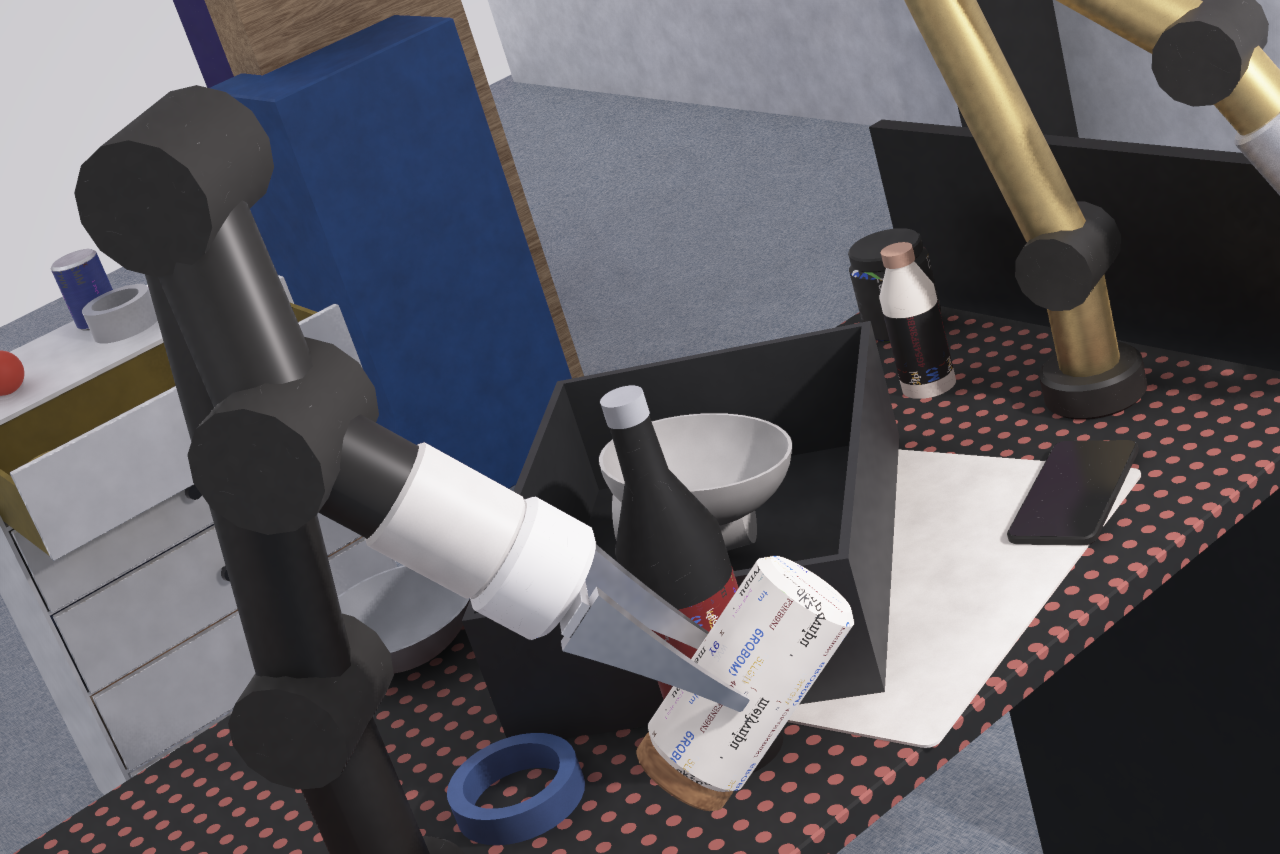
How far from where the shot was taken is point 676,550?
1322 mm

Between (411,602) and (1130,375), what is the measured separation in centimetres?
67.2

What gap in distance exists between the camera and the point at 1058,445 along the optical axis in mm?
1672

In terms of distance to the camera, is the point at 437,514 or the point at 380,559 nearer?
the point at 437,514

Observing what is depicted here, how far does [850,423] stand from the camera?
1.779m

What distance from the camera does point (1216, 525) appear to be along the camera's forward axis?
5.055 ft

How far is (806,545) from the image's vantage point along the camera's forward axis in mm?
1653

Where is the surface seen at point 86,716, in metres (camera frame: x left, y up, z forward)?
(0.863, -0.451, 3.007)

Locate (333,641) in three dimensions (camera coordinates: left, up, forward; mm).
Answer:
(197, -138, 1238)

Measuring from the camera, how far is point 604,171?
5.453 meters

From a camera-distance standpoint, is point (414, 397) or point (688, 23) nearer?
point (414, 397)

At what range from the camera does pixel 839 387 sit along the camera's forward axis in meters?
1.763

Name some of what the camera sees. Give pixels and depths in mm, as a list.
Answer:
- bowl (717, 460): 1647 mm
- phone (1073, 493): 1596 mm

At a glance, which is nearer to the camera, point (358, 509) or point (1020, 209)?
point (358, 509)

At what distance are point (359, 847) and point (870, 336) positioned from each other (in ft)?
2.236

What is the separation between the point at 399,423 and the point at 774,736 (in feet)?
8.338

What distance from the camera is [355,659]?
1.267 meters

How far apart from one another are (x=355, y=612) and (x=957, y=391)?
60.2 centimetres
